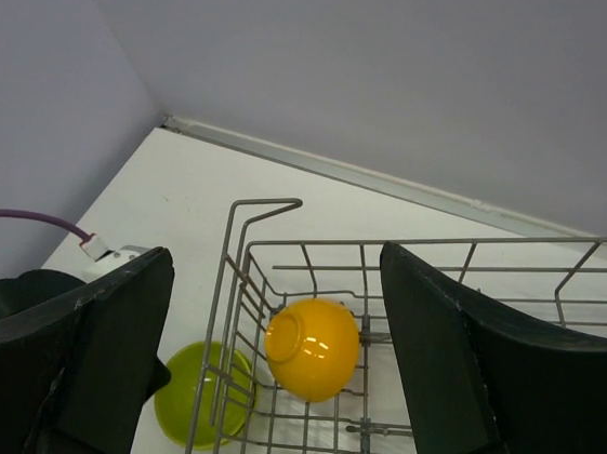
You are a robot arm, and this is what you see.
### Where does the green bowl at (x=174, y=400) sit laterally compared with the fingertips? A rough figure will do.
That's 5 in left.

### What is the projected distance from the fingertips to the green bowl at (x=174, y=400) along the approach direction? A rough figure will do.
2 in.

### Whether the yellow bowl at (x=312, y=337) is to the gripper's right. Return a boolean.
true

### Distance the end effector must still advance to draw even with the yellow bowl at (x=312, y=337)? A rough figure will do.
Something like 3 in.

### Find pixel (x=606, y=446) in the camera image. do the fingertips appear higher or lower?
The fingertips are higher in the camera image.

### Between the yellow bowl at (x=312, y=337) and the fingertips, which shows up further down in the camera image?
The yellow bowl at (x=312, y=337) is further down in the camera image.

